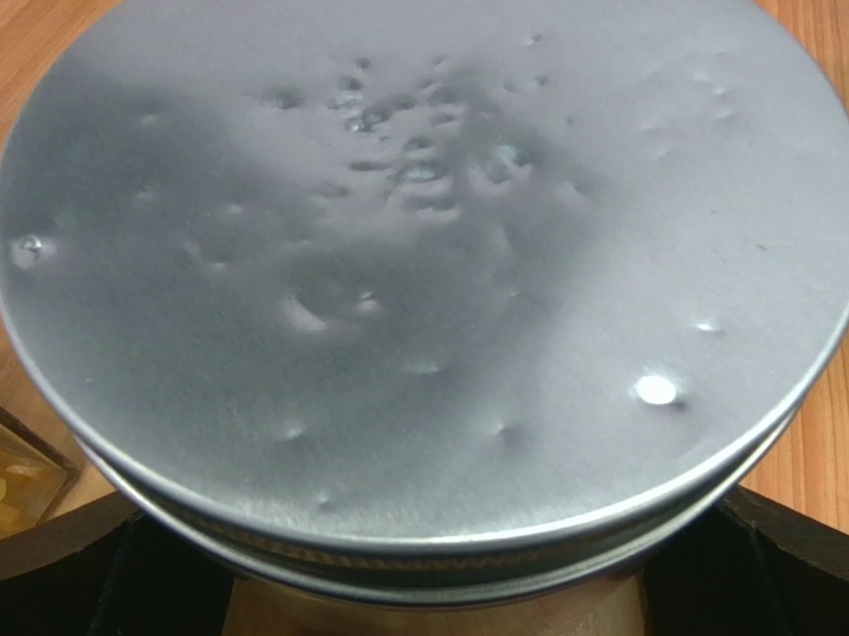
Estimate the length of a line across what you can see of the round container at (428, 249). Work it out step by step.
Real size ≈ 6.9 cm
Edges: (11, 337), (841, 337)
Size in the image = 841 - 11 = 830 px
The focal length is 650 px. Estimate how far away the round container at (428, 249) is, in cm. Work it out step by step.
Depth = focal length * real size / size in the image = 650 * 6.9 / 830 = 5.4 cm
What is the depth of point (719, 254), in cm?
5.8
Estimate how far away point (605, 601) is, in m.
0.113
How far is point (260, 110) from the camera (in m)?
0.067
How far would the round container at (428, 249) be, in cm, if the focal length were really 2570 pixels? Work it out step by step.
Depth = focal length * real size / size in the image = 2570 * 6.9 / 830 = 21.4 cm
